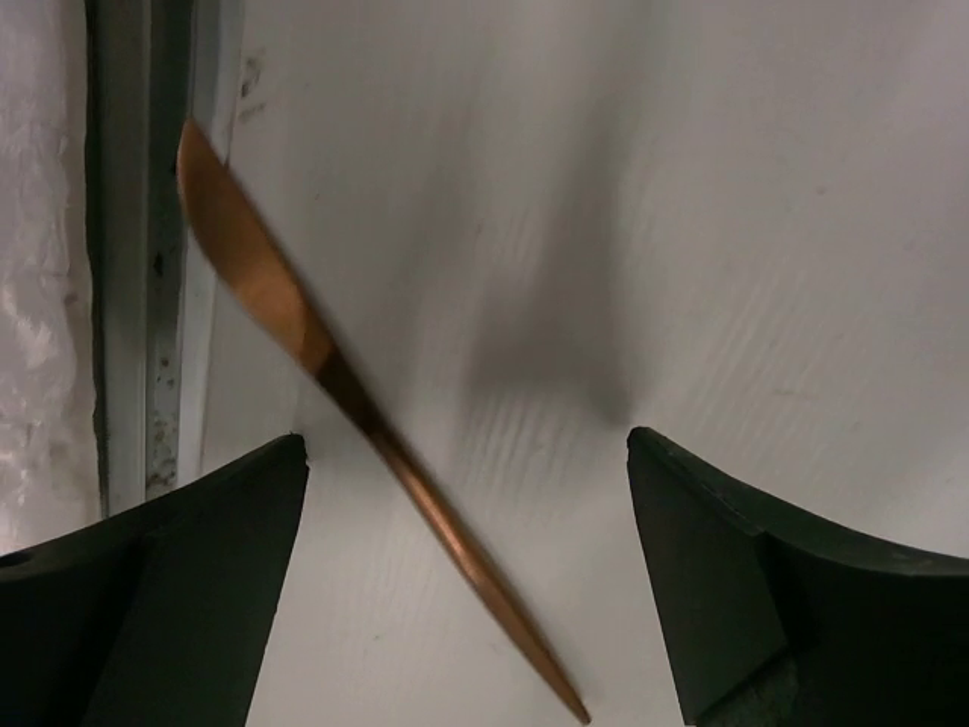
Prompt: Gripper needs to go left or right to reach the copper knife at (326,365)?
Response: Left

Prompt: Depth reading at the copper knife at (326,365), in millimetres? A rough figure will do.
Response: 142 millimeters

